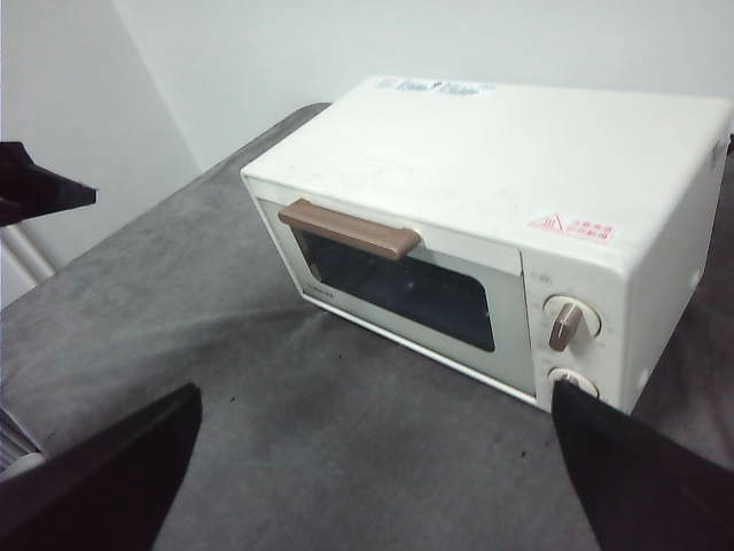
> If we only count the gripper's forward direction, how far is the beige handle seen at (385, 241) from the fingertips? Give it in metres. Tell me briefly.
I'd say 0.256 meters.
> how far is the beige handle seen at (385, 241) off the gripper centerline, left or right? Give it in metres. Tell me briefly.
Around 0.007 meters right.
